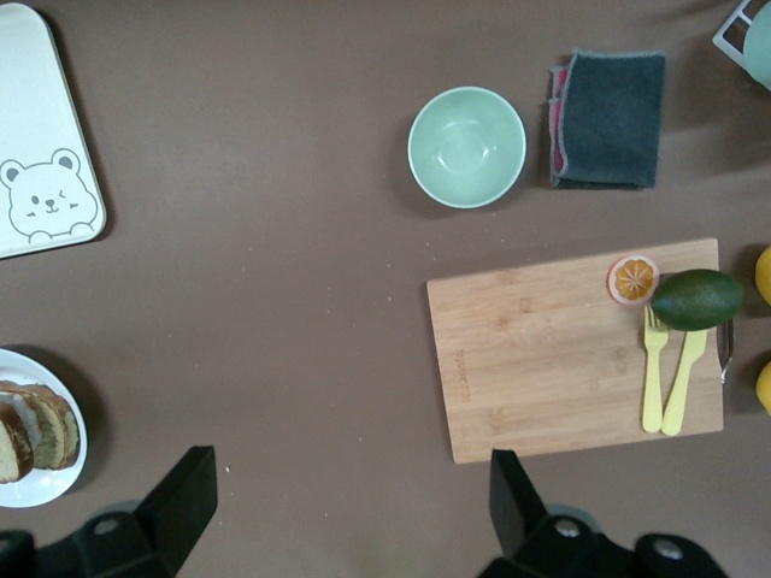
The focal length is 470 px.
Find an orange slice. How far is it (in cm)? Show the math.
Pixel: (633, 276)
Edges: (607, 279), (658, 279)
Span in the image = 658 − 607 = 51 px
True span ≈ 5.6 cm
Distance = focal length × true span / span in the image = 470 × 5.6 / 51 = 51.6 cm
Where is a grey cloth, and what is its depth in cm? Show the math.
Pixel: (606, 131)
Edges: (606, 187), (609, 54)
Span in the image = √((609 − 606)² + (187 − 54)²) = 133 px
True span ≈ 13.7 cm
Distance = focal length × true span / span in the image = 470 × 13.7 / 133 = 48.4 cm
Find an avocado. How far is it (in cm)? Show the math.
Pixel: (694, 300)
Edges: (696, 269), (696, 329)
Span in the image = 329 − 269 = 60 px
True span ≈ 6.3 cm
Distance = focal length × true span / span in the image = 470 × 6.3 / 60 = 49.4 cm
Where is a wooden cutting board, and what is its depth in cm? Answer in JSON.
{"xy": [542, 355], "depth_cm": 55.2}
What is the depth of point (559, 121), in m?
0.492
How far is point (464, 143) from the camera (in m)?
0.509
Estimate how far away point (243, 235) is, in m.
0.560
